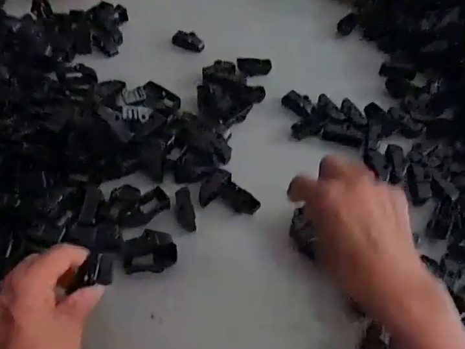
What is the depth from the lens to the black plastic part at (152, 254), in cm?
38.7
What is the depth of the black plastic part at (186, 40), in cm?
57.5
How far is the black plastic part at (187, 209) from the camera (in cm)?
41.7
